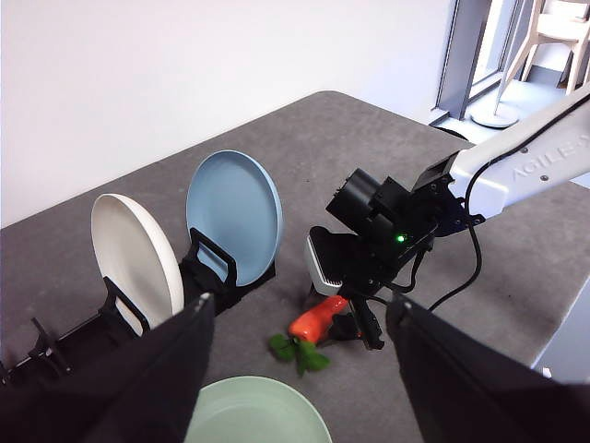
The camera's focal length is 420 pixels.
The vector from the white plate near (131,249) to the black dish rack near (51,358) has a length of 166 mm.
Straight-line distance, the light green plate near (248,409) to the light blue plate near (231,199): 302 mm.
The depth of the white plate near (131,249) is 564 mm.
